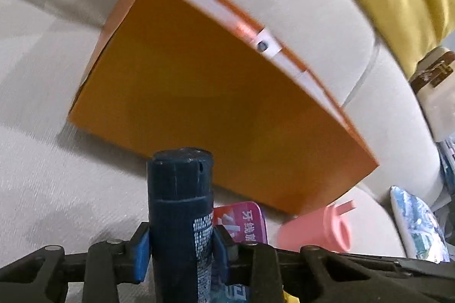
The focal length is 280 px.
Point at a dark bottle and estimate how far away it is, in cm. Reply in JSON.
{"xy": [179, 209], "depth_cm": 11.8}
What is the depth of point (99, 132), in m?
0.20
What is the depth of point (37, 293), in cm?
6.2
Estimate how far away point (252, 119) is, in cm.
19.3
